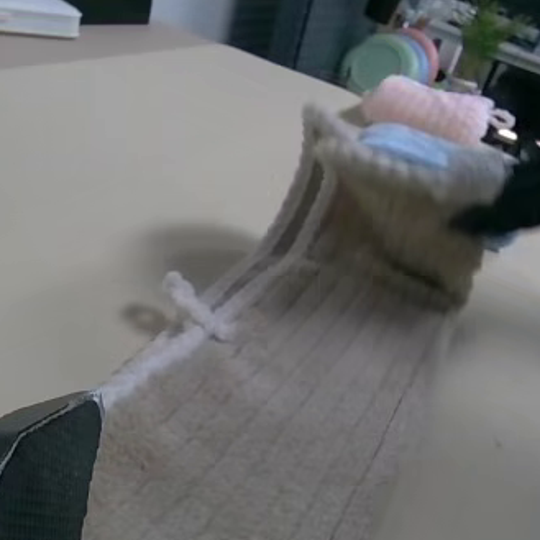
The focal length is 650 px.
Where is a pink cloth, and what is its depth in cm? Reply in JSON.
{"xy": [455, 117], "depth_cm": 70.3}
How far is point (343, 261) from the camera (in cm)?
37.1
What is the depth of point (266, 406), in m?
0.251
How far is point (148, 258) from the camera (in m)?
0.329
